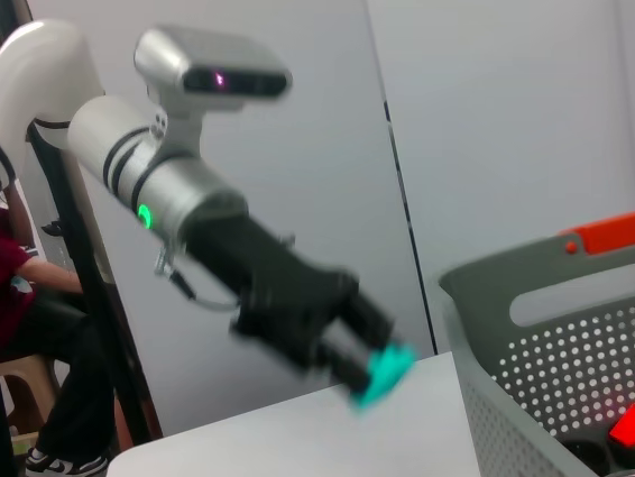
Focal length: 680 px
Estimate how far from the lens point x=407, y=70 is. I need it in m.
0.819 metres

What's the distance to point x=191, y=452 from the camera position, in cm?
72.6 centimetres

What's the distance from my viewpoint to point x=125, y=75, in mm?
796 millimetres

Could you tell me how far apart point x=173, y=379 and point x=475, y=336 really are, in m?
0.476 metres

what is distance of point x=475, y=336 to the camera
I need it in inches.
20.2 inches

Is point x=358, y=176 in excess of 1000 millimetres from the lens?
No

